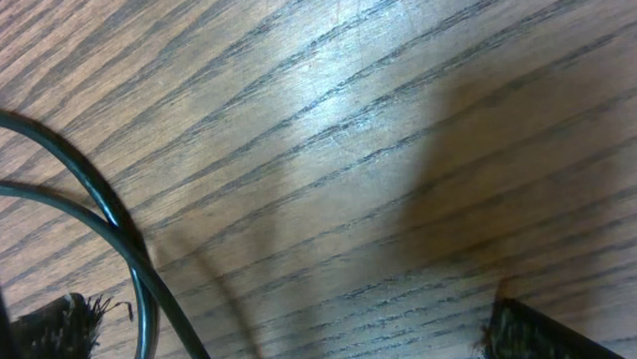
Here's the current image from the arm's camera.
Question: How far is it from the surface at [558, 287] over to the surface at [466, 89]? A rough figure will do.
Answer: 5 centimetres

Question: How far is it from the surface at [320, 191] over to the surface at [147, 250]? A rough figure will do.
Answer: 6 centimetres

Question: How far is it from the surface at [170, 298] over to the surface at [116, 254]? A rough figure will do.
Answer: 2 centimetres

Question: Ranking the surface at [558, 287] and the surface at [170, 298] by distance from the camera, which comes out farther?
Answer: The surface at [170, 298], it's more distant.

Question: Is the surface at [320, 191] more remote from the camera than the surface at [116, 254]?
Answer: no

